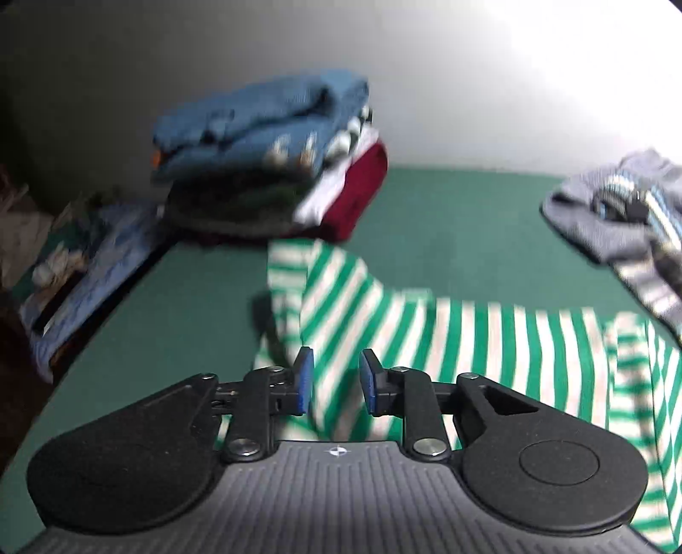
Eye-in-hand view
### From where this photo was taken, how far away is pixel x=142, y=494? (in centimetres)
about 3.6 centimetres

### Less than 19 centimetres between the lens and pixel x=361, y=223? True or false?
false

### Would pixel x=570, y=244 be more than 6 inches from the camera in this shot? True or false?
true

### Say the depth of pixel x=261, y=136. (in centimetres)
about 25.8 centimetres

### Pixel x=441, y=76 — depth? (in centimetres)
about 33.5 centimetres

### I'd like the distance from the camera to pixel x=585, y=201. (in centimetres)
about 26.7 centimetres

